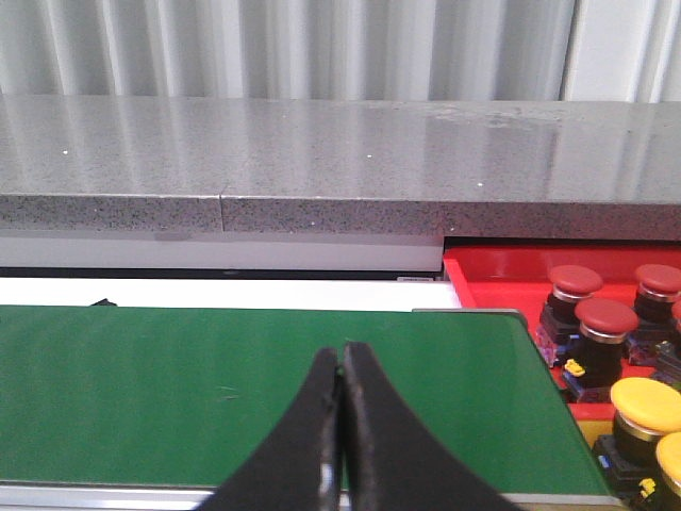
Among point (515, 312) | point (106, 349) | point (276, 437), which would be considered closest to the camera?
point (276, 437)

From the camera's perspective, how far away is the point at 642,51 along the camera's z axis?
97.7 centimetres

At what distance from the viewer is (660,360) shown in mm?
368

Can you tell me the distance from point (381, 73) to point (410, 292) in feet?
2.153

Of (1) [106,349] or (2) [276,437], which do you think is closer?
(2) [276,437]

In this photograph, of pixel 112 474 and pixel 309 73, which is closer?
pixel 112 474

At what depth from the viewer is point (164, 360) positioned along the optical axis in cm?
31.4

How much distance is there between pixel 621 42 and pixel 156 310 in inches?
39.17

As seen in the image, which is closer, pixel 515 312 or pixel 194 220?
pixel 515 312

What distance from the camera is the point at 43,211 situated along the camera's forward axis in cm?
51.9

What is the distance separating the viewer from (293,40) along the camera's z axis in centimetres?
103.1

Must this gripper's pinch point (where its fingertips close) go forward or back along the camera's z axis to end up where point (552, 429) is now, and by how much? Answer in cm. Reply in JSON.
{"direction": "forward", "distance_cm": 14.7}

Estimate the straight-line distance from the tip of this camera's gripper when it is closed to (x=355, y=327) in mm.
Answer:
229

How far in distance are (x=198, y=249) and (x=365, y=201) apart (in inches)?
7.16

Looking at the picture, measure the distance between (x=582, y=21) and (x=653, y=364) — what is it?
0.782m

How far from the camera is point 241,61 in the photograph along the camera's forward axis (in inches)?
41.30

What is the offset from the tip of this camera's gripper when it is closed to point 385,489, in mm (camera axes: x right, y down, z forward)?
(3, -2, -53)

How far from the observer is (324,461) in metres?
0.071

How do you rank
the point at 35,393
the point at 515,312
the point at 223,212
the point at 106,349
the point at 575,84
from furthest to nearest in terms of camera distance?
the point at 575,84, the point at 223,212, the point at 515,312, the point at 106,349, the point at 35,393

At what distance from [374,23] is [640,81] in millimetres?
518

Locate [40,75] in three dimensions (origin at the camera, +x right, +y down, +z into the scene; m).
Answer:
(-0.608, -0.344, 1.085)

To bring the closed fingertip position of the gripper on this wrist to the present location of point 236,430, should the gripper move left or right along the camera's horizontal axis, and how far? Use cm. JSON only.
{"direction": "left", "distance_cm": 5.3}

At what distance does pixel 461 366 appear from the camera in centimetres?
30.9

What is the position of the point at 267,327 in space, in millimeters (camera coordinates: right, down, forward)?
(-46, 55, 344)

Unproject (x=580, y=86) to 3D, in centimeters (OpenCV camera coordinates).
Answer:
(46.8, -30.1, 101.7)

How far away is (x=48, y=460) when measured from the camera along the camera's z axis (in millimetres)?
246

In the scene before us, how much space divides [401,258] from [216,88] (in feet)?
2.323
